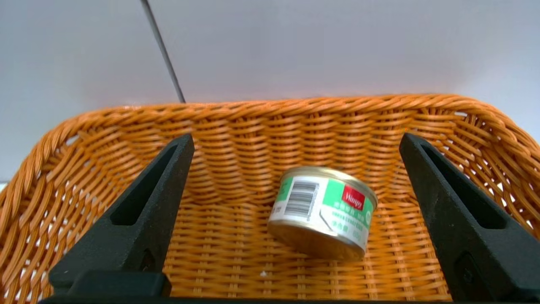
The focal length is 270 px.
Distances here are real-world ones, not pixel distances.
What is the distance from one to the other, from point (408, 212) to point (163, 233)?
7.64 inches

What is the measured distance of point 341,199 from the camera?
6.44 inches

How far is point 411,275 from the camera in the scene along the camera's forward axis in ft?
0.618

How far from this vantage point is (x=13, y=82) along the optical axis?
6.88 inches

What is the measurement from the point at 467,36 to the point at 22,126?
12.34 inches

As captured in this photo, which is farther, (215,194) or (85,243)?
(215,194)

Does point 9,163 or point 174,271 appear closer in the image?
point 174,271

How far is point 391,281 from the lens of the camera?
0.187 metres

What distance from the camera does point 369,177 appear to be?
0.213 m

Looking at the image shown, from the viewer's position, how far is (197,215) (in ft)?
0.730

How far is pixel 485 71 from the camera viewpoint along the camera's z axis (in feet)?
0.605

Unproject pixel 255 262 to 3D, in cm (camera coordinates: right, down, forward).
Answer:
(-1.2, 7.9, 19.8)

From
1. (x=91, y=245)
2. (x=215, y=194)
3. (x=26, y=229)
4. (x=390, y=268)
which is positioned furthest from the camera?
(x=215, y=194)

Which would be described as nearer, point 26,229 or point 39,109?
point 26,229

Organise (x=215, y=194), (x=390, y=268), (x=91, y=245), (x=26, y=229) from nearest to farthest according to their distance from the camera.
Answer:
(x=91, y=245) → (x=26, y=229) → (x=390, y=268) → (x=215, y=194)

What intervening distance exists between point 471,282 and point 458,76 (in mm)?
163

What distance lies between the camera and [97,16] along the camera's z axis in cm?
14.4

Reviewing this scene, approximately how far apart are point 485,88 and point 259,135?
16.8 centimetres

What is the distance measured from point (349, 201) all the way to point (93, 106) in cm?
18.5

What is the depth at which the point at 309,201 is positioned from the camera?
164 mm

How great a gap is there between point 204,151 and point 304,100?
3.16 inches

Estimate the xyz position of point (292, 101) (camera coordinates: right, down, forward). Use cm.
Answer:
(1.4, -3.5, 18.6)

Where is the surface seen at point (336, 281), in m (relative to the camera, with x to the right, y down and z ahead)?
(0.044, 0.089, 0.189)
